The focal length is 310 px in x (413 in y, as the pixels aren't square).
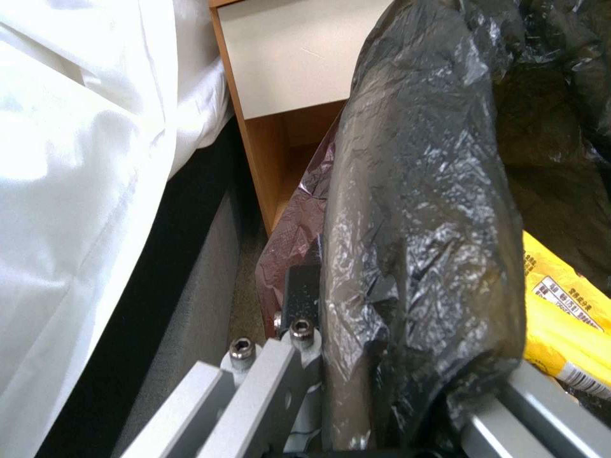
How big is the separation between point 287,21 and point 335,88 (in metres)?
0.098

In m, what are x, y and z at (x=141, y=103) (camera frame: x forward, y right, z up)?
(0.260, -0.137, 0.082)

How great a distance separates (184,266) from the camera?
1.484ft

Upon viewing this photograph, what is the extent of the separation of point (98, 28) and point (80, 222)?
111 mm

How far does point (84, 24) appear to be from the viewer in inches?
8.84

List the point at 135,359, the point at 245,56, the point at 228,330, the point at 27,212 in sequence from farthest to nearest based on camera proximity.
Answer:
the point at 228,330, the point at 245,56, the point at 135,359, the point at 27,212

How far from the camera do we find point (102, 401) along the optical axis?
0.304 metres

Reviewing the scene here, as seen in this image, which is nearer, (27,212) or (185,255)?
(27,212)

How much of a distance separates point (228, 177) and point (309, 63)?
25.2 centimetres

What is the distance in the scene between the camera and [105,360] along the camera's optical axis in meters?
0.305

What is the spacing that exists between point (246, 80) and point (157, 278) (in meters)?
0.245

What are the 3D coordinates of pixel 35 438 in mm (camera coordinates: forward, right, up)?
(199, -174, -101)

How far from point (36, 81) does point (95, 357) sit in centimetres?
19.0

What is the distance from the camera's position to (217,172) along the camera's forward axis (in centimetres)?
55.0

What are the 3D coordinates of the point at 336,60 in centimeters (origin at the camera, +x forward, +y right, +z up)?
(42.4, 4.5, 17.7)

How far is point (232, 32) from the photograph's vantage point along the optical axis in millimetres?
412

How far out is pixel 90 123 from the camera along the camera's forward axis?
22.4cm

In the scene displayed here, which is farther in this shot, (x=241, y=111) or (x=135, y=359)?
(x=241, y=111)

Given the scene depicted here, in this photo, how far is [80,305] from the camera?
22.7 cm

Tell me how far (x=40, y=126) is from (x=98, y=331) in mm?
114

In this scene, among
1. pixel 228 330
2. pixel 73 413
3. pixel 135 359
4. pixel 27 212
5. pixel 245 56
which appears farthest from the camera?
pixel 228 330

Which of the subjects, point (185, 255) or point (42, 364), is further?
point (185, 255)

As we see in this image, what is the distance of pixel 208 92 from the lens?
45.0 centimetres
